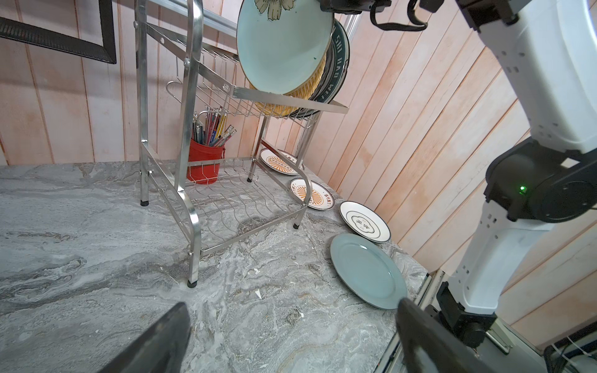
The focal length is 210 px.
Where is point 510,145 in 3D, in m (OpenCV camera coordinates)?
(0.610, -0.123, 0.584)

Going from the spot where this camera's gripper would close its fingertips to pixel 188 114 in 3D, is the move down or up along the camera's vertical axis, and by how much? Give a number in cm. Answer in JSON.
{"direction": "up", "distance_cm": 13.7}

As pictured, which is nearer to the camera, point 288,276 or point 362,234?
point 288,276

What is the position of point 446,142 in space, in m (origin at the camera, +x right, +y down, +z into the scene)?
(0.502, -0.153, 0.678)

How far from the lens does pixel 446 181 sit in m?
0.690

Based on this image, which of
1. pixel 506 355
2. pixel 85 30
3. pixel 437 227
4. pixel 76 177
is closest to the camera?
pixel 85 30

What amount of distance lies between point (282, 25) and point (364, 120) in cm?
56.9

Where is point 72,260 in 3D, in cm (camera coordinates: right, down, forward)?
(-36.1, 10.4, 34.2)

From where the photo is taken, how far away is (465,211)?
0.668m

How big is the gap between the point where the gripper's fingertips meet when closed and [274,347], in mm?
322

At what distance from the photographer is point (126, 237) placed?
0.404m

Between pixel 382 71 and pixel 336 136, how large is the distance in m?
0.282

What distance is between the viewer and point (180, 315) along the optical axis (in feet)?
0.282

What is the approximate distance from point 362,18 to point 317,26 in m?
0.636

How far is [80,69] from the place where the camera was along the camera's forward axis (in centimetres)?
45.0

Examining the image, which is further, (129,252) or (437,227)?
(437,227)

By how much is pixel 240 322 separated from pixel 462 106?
0.816 metres

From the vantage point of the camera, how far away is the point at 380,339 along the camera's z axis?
17.06 inches

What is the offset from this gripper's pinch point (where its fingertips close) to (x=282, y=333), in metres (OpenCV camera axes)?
(-0.016, 0.184, 0.278)

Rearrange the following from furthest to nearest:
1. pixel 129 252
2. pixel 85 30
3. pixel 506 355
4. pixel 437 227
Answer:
1. pixel 437 227
2. pixel 506 355
3. pixel 85 30
4. pixel 129 252

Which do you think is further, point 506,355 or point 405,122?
point 405,122

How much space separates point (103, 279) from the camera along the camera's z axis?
13.26 inches

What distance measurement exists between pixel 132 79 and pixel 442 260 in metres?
1.058

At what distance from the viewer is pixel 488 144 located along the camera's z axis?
614 mm

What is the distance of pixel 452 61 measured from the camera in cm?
64.6

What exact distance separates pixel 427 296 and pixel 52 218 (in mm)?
879

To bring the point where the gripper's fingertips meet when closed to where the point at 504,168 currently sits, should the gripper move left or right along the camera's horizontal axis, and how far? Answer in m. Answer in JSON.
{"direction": "right", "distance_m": 0.312}
